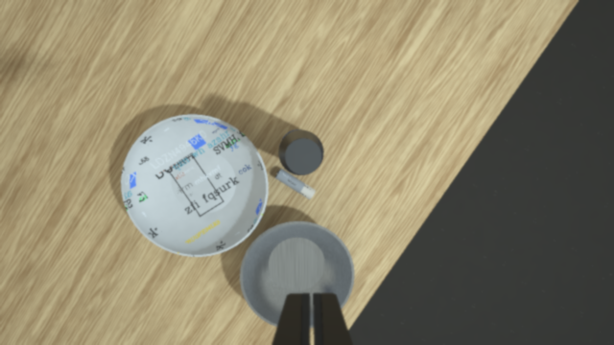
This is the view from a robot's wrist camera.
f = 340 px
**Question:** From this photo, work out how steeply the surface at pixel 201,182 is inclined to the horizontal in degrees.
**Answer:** approx. 0°

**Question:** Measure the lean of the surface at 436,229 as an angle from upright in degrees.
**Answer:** approx. 90°

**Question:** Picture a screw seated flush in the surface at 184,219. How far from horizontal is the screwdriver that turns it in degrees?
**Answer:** approx. 61°

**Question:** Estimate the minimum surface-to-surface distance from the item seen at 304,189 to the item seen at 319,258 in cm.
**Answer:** approx. 3.1 cm

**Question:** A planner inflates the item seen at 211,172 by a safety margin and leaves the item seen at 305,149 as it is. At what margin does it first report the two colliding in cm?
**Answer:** approx. 2.0 cm

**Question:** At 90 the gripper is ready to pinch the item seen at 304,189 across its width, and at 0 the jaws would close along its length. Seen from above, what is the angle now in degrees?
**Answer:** approx. 34°

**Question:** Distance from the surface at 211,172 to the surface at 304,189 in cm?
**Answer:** approx. 11.4 cm

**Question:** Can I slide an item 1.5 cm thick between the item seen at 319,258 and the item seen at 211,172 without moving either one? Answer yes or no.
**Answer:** no

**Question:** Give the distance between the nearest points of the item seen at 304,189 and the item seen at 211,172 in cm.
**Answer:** approx. 1.9 cm

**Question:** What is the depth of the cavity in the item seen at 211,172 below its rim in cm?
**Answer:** approx. 3.7 cm

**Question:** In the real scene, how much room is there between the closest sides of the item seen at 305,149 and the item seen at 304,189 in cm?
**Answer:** approx. 1.0 cm

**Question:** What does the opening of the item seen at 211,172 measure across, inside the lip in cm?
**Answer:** approx. 15.5 cm

